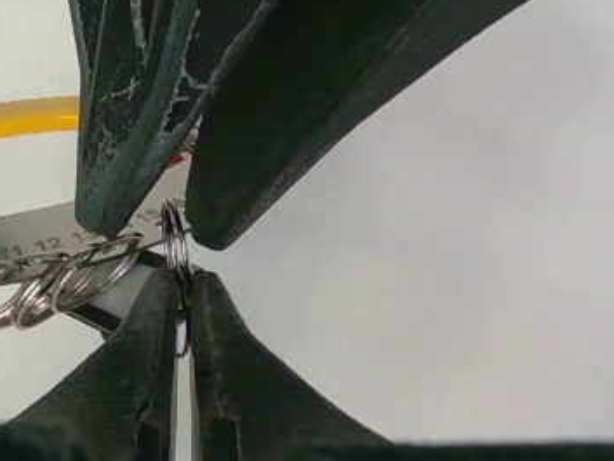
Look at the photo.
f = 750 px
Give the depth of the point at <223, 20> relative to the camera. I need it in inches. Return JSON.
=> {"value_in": 3.9}
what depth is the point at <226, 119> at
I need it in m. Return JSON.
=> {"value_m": 0.137}
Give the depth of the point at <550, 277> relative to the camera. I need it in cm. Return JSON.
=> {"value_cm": 55.4}
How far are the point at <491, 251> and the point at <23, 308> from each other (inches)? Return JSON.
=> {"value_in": 16.2}
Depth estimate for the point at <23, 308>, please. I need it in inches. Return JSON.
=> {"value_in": 5.4}
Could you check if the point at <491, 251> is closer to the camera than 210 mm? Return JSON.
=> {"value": false}
